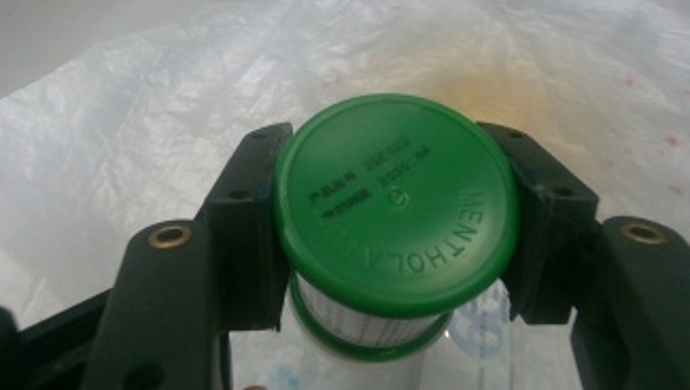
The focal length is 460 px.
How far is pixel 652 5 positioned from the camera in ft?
0.810

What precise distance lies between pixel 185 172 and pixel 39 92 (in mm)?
101

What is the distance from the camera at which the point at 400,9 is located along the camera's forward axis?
9.98 inches

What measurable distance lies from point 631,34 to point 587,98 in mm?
61

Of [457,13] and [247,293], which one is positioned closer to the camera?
[247,293]

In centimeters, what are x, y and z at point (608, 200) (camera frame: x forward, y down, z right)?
(17.2, 0.2, 10.1)

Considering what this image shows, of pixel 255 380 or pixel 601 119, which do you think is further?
pixel 601 119

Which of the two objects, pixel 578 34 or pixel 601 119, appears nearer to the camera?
pixel 601 119

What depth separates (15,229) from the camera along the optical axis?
0.178 meters

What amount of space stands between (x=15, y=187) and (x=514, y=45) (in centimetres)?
23.5

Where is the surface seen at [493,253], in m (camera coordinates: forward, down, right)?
(0.066, 0.008, 0.021)

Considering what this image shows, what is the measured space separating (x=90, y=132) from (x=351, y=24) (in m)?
0.138

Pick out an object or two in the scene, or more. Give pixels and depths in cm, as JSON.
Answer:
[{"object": "green lid", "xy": [398, 208], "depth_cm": 6.8}]

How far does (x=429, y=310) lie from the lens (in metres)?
0.063

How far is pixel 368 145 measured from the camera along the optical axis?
74mm

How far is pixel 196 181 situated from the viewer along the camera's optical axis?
0.185 metres

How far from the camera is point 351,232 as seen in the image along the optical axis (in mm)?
67

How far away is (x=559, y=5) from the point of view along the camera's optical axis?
0.250 metres
